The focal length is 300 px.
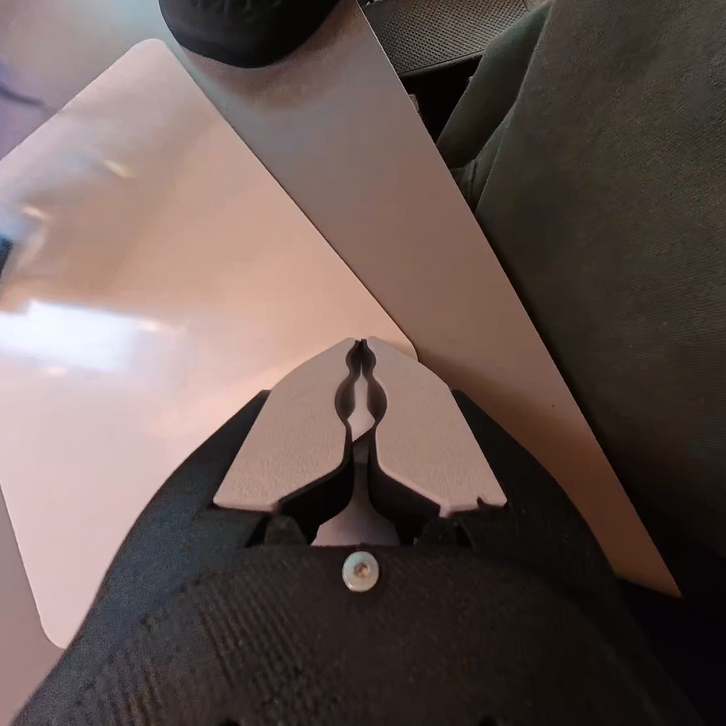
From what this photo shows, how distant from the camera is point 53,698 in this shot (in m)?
0.040

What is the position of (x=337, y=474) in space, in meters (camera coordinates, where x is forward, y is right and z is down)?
(0.070, -0.006, 0.026)

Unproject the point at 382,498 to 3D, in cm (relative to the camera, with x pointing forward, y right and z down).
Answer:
(7.3, 0.5, 3.3)

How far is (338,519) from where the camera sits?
0.138 m

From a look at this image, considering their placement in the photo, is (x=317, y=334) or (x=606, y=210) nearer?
(x=606, y=210)

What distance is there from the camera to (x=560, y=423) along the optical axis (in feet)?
0.420

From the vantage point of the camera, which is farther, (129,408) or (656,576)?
(129,408)

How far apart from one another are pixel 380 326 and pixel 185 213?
0.143 m

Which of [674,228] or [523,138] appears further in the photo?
[523,138]

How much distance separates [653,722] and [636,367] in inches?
3.92

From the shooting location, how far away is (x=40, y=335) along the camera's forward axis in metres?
0.191

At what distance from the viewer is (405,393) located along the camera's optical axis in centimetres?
9.5

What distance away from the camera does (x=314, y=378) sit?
0.101 metres

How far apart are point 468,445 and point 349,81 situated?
21.9 centimetres

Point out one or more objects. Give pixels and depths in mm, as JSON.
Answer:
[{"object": "whiteboard", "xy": [157, 294], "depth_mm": 179}, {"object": "grey table", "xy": [334, 157], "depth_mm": 174}]

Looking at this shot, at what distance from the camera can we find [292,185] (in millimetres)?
176

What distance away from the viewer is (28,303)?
19.8 centimetres

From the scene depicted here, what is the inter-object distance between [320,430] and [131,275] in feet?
0.593
